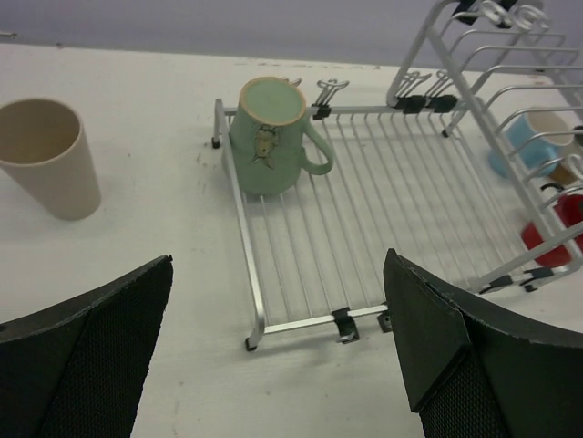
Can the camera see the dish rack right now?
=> Yes
